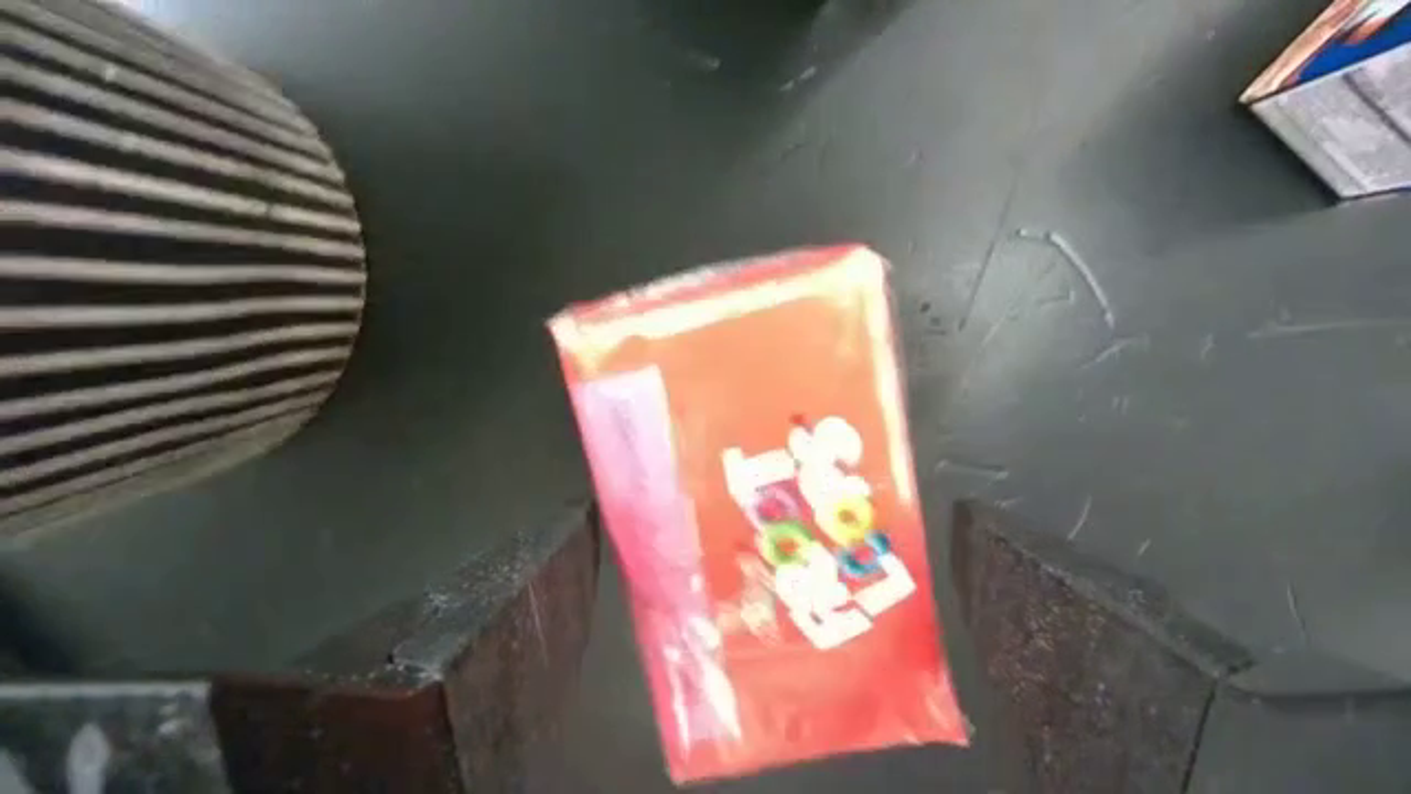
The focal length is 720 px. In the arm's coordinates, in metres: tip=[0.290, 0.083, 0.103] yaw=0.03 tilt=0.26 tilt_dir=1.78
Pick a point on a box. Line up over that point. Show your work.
Box: pixel (761, 506)
Spot straight below the gripper: (777, 525)
Error right in the picture ≈ -0.003 m
Error up in the picture ≈ 0.003 m
Picture right, in the arm's axes = (cos(yaw), sin(yaw)) = (cos(0.03), sin(0.03)) = (1.000, 0.030)
Picture up, in the arm's axes = (-sin(yaw), cos(yaw)) = (-0.030, 1.000)
Move = error right × picture right + error up × picture up = -0.003 × (1.000, 0.030) + 0.003 × (-0.030, 1.000) = (-0.003, 0.003) m
New position = tip + move = (0.290, 0.083) + (-0.003, 0.003) = (0.287, 0.086) m
Length of the move = √((-0.003)² + 0.003²) = 0.004 m
Lined up before the move (within 0.02 m)? 0.004 < 0.02, so yes
